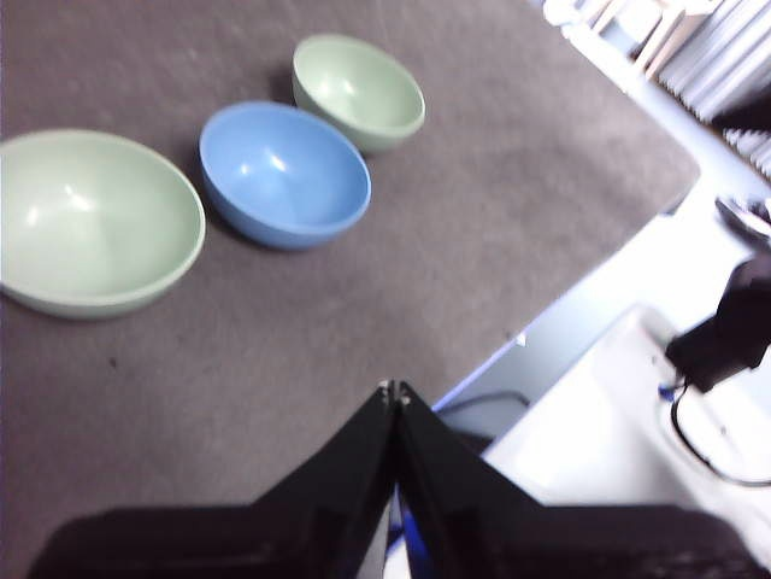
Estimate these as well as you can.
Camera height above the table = 0.36 m.
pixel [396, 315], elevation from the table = 0.00 m.
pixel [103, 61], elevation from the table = 0.00 m.
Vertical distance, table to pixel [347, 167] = 0.04 m.
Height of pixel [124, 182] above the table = 0.03 m.
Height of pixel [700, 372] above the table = 0.02 m.
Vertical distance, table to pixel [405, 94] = 0.04 m.
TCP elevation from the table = 0.24 m.
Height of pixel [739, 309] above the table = 0.09 m.
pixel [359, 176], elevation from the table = 0.05 m.
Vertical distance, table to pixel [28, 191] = 0.03 m.
